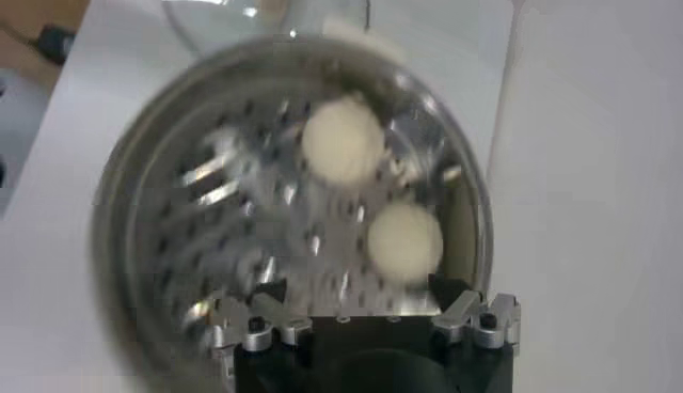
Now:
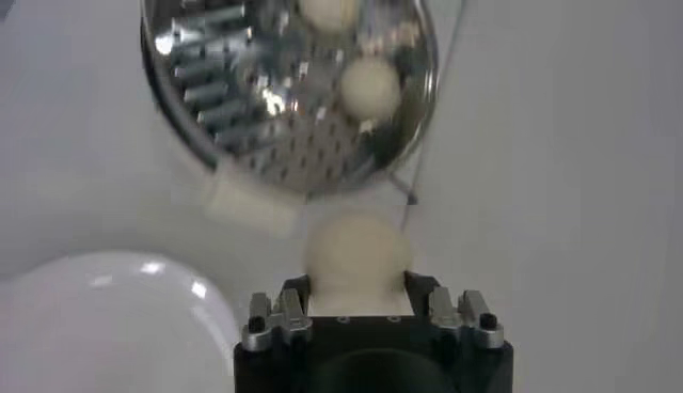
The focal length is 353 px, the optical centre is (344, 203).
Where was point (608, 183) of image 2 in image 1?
out of view
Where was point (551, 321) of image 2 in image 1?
out of view
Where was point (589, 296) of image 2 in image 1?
out of view
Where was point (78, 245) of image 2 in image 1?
out of view
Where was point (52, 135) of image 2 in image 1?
[61, 323]
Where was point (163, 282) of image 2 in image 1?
out of view
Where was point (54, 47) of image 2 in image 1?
[58, 227]
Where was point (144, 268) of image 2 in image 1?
out of view
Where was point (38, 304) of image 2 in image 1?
out of view
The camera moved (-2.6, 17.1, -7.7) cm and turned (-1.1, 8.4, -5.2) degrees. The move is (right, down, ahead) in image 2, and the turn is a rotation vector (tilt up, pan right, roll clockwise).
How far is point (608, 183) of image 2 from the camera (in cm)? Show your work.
Same point in image 1: out of view, so can't triangulate
Estimated depth ≈ 81.2 cm
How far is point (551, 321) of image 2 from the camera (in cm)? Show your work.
Same point in image 1: out of view, so can't triangulate
Estimated depth ≈ 74.0 cm
